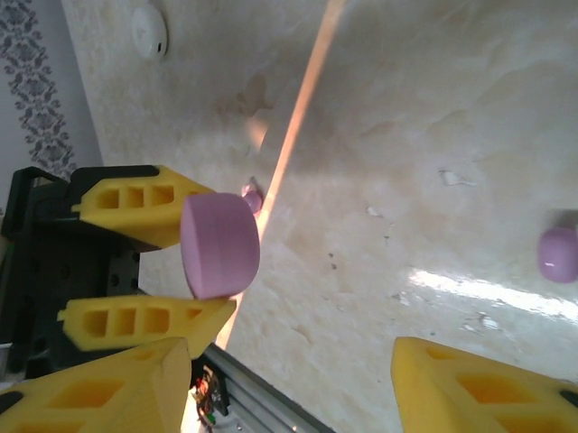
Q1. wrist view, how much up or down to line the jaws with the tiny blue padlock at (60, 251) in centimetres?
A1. Not found.

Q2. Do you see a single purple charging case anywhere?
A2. Yes.

